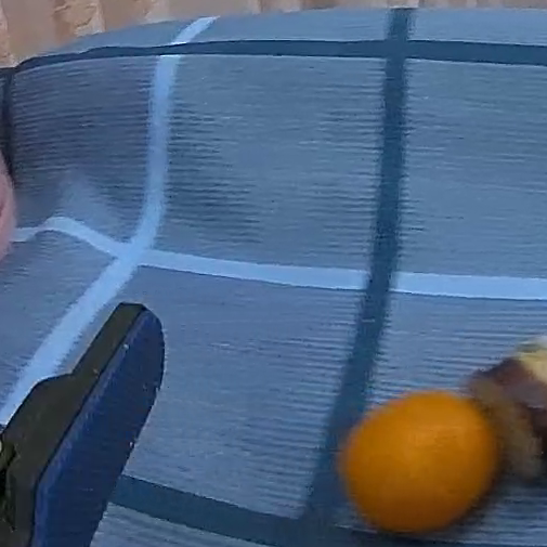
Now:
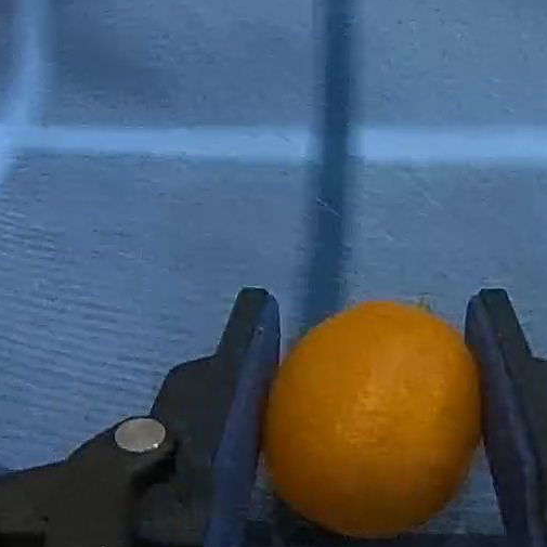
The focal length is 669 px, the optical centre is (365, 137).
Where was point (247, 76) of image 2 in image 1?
[319, 227]
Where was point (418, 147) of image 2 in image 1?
[440, 284]
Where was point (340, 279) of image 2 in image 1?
[371, 368]
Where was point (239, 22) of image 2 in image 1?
[316, 187]
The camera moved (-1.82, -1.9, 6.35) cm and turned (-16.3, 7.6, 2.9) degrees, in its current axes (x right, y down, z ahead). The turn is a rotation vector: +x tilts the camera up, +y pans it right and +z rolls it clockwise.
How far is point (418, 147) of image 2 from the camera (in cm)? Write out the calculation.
Same point in image 1: (440, 284)
Lens distortion: small
Corrected for the turn = (440, 284) rotated by (16.3, -7.6, -2.9) degrees = (352, 89)
Disparity in x = 352 − 418 = -66 px
Pixels from centre = 352 − 365 = -13 px
Depth = (focal length × move right − pixels from centre × move ahead) ÷ disparity = (669 × (-1.82) − (-13) × 6.35) ÷ (-66) = (-1217.58 − (-82.55)) ÷ (-66) = -1135.03 ÷ (-66) = 17.2 cm
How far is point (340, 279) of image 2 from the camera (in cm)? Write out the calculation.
Same point in image 1: (371, 368)
Lens distortion: too large to triangulate
Depth ≈ 15.3 cm
